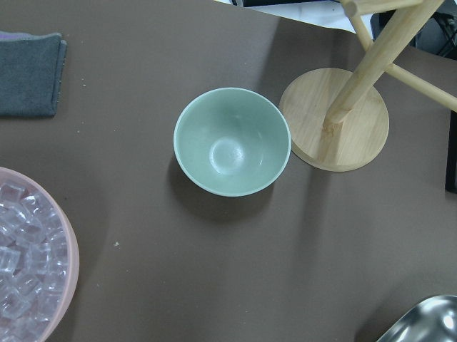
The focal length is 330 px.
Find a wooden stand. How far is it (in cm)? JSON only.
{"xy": [333, 118], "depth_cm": 42.7}
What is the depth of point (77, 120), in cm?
43.5
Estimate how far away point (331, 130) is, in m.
0.436
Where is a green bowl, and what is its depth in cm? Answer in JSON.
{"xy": [231, 141], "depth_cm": 42.7}
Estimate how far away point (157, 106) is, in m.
0.447
